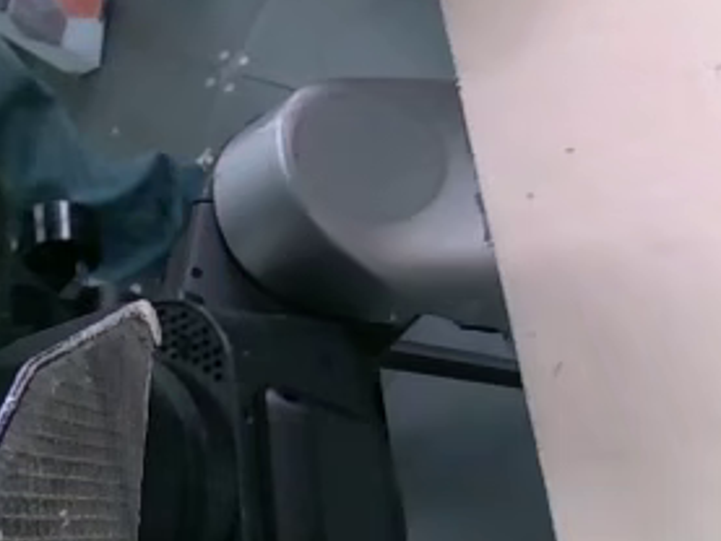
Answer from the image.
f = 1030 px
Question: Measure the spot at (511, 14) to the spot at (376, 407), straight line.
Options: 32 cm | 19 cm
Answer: 19 cm

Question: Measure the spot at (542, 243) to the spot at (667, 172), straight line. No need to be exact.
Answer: 2 cm

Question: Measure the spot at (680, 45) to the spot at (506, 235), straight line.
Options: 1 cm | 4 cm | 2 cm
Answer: 4 cm

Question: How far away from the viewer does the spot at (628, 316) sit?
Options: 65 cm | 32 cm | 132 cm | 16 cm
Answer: 16 cm

